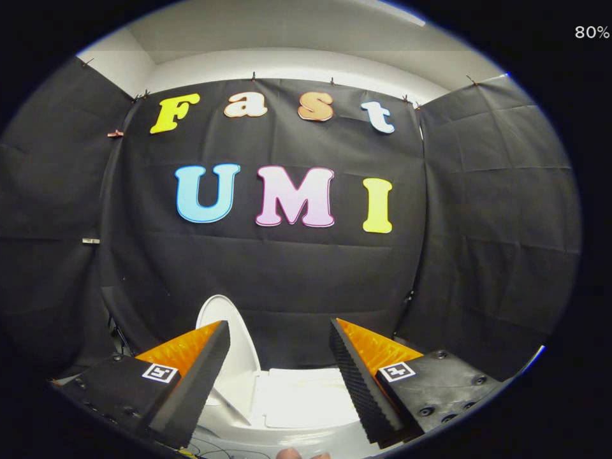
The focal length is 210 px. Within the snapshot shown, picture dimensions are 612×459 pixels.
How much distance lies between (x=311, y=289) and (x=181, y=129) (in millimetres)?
1161

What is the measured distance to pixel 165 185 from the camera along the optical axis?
812 mm

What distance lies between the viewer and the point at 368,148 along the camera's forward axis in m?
1.007

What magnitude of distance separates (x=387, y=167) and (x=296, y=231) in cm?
63.0

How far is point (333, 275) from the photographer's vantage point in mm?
918

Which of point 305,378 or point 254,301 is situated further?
point 254,301

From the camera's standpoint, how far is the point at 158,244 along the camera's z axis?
2.557ft

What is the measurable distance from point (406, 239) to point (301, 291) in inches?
24.20

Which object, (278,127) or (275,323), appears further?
(278,127)

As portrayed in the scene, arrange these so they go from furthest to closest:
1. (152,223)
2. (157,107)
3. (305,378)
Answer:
(157,107) > (152,223) > (305,378)

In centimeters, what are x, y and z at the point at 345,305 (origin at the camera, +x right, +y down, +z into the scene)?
(19.7, 41.0, 92.1)

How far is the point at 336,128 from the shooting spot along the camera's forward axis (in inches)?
38.99

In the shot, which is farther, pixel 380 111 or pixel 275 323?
pixel 380 111

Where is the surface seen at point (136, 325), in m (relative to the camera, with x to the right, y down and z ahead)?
(-0.854, 0.562, 0.689)

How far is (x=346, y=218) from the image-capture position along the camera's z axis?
95.3cm

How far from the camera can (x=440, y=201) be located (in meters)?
0.957

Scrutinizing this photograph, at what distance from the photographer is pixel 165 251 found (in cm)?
78.4

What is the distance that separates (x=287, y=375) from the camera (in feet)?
1.772

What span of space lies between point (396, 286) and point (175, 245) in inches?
43.56

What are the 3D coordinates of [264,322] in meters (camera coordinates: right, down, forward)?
(-0.178, 0.484, 0.850)

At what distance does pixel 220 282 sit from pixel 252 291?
150 mm

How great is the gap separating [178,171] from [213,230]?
0.383m

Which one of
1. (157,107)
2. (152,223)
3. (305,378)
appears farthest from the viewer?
(157,107)
